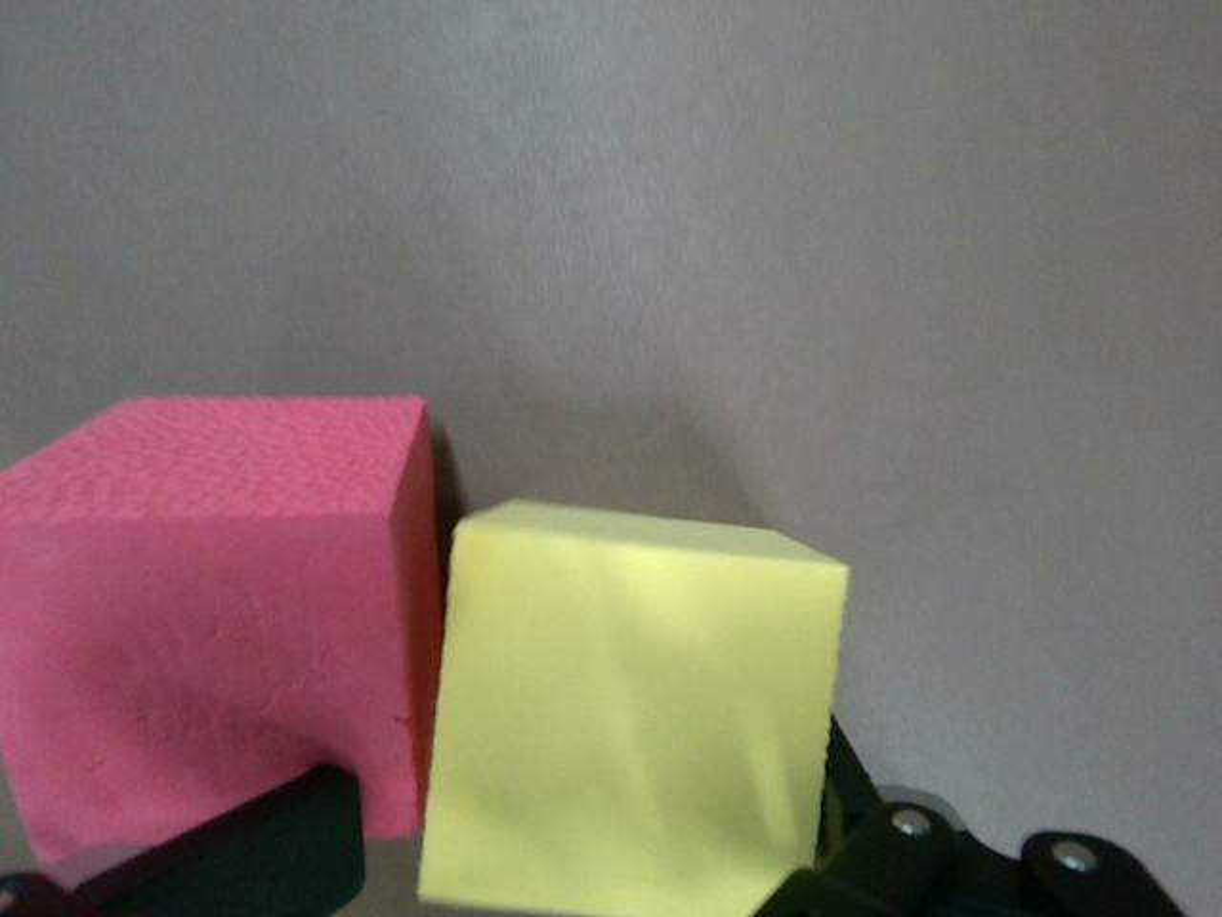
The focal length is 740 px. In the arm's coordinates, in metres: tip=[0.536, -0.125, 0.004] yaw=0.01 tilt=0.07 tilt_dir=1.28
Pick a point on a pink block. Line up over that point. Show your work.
Pink block: at (222, 602)
Spot straight below the gripper: (570, 746)
Error right in the picture ~ -0.050 m
Error up in the picture ~ 0.044 m
Picture right, in the arm's axes = (cos(yaw), sin(yaw)) = (cos(0.01), sin(0.01)) = (1.000, 0.010)
Picture up, in the arm's axes = (-sin(yaw), cos(yaw)) = (-0.010, 1.000)
Move = error right * picture right + error up * picture up = -0.050 * (1.000, 0.010) + 0.044 * (-0.010, 1.000) = (-0.050, 0.043) m
New position = tip + move = (0.536, -0.125) + (-0.050, 0.043) = (0.486, -0.082) m
Distance to move = sqrt((-0.050)**2 + 0.043**2) = 0.066 m
Already lined up (within 0.02 m)? 0.066 >= 0.02, so no
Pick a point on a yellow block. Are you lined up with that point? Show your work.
Yellow block: at (634, 711)
Spot straight below the gripper: (570, 746)
Error right in the picture ~ 0.013 m
Error up in the picture ~ 0.025 m
Picture right, in the arm's axes = (cos(yaw), sin(yaw)) = (cos(0.01), sin(0.01)) = (1.000, 0.010)
Picture up, in the arm's axes = (-sin(yaw), cos(yaw)) = (-0.010, 1.000)
Move = error right * picture right + error up * picture up = 0.013 * (1.000, 0.010) + 0.025 * (-0.010, 1.000) = (0.013, 0.025) m
New position = tip + move = (0.536, -0.125) + (0.013, 0.025) = (0.549, -0.100) m
Distance to move = sqrt(0.013**2 + 0.025**2) = 0.028 m
Lined up (within 0.02 m)? 0.028 >= 0.02, so no
